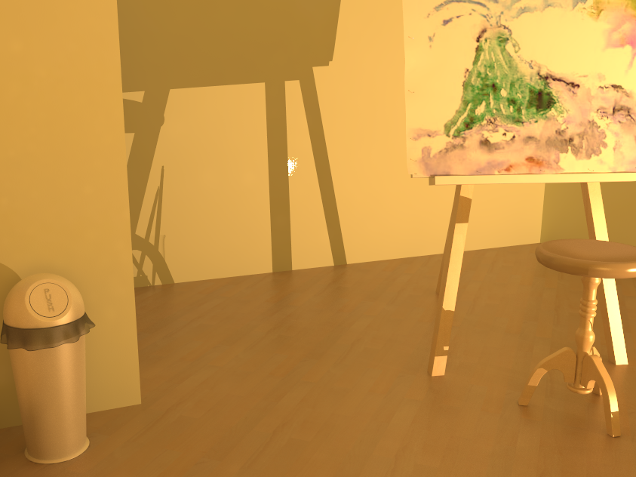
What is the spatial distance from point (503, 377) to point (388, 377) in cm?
43

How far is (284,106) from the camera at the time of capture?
3.73m

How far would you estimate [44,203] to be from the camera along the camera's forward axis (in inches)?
78.7

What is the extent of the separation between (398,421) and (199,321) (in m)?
1.24

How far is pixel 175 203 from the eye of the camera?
11.8 feet

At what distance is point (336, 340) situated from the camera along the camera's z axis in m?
2.86

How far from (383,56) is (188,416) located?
8.32 feet

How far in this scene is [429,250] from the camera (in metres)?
4.34

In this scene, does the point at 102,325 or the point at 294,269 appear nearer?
the point at 102,325

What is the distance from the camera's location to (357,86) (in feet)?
12.8

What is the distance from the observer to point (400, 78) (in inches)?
157

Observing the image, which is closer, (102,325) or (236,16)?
(102,325)

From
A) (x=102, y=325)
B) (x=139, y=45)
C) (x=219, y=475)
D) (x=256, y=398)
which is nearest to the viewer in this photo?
(x=219, y=475)

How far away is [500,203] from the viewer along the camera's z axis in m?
4.50

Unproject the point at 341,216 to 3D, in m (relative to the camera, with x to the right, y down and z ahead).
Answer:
(0.14, -0.13, 4.02)

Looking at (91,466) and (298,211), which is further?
(298,211)

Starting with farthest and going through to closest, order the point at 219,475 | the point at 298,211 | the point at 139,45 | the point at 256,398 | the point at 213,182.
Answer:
the point at 298,211 > the point at 213,182 > the point at 139,45 > the point at 256,398 > the point at 219,475

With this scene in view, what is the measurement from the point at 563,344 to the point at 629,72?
111 cm

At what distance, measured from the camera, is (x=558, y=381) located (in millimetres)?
2467

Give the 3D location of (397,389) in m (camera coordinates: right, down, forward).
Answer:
(0.29, 0.54, 2.39)

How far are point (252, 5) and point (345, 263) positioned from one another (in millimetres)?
1569

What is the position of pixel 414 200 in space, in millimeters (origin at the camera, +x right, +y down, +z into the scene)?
(605, -238, 4212)

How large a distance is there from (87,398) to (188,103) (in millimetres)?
1817
